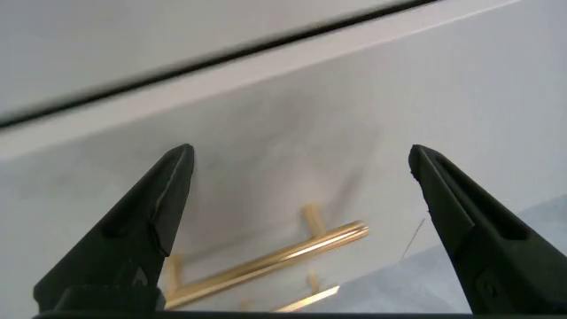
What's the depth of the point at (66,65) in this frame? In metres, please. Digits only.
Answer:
0.125
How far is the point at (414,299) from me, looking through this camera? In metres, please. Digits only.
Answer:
0.563
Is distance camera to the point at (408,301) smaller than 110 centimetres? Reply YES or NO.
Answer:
YES.
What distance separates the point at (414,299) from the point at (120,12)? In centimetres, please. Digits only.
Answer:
64.7
